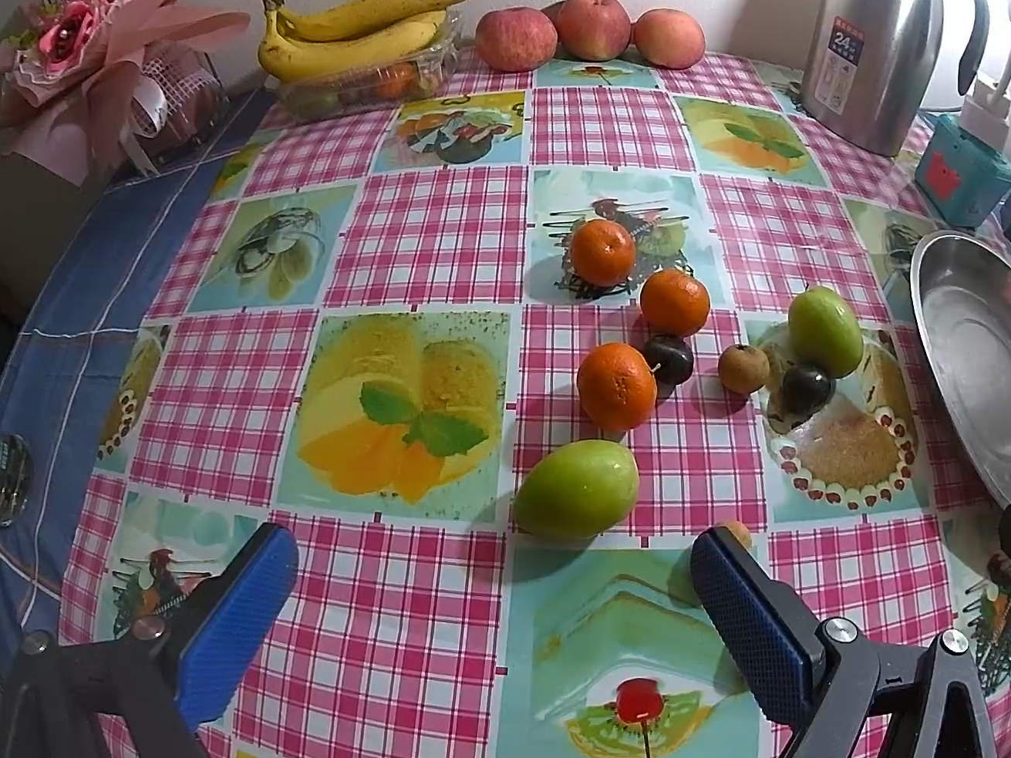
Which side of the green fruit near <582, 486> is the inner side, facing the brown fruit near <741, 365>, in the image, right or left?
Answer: right
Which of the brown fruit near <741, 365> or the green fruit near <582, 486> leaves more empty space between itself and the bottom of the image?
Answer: the brown fruit
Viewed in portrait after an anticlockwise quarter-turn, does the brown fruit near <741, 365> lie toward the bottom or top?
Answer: top
